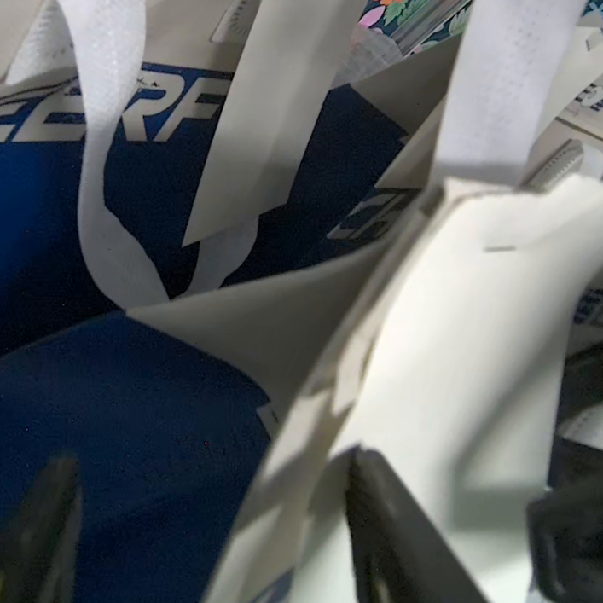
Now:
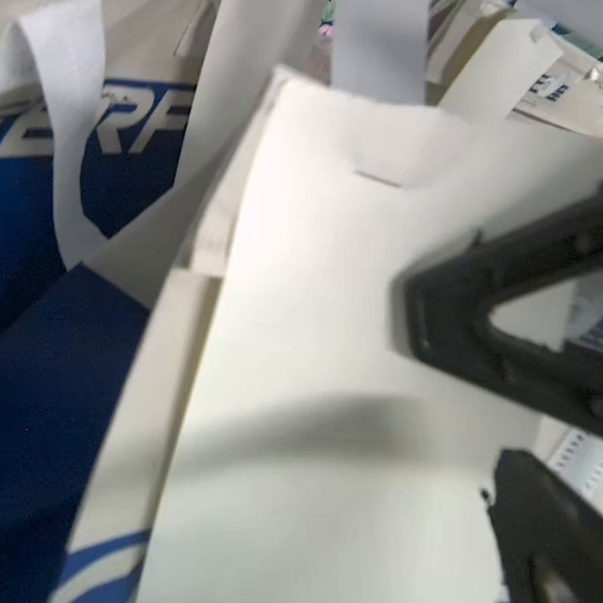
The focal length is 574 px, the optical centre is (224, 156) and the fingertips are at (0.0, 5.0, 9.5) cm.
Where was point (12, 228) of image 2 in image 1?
[25, 215]
